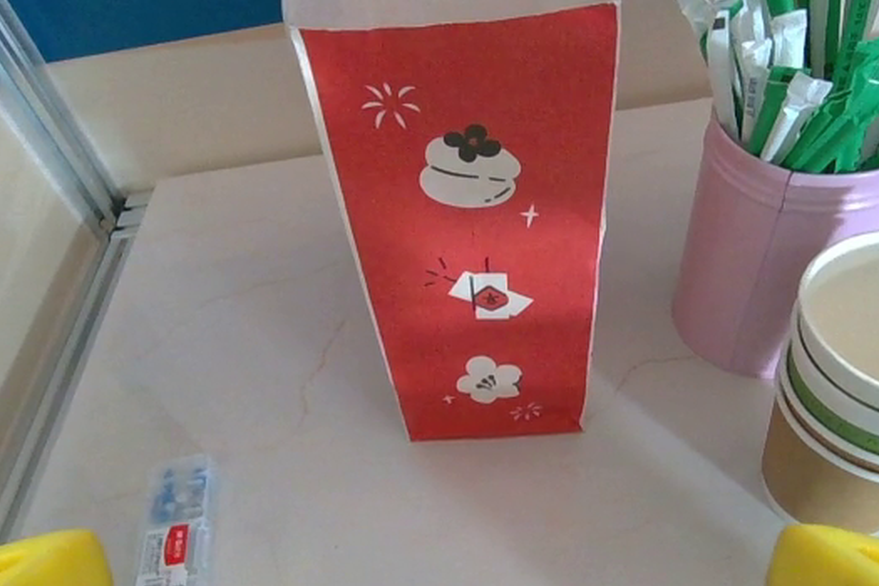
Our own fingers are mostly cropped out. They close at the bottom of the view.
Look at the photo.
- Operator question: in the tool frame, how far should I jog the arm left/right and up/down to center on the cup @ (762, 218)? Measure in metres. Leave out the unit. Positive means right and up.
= 0.164, -0.025
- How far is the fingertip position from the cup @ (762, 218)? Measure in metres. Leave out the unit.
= 0.297
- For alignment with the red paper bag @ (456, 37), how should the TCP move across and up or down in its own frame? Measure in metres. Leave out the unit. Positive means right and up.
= 0.007, 0.061
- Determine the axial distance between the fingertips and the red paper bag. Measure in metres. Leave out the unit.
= 0.167
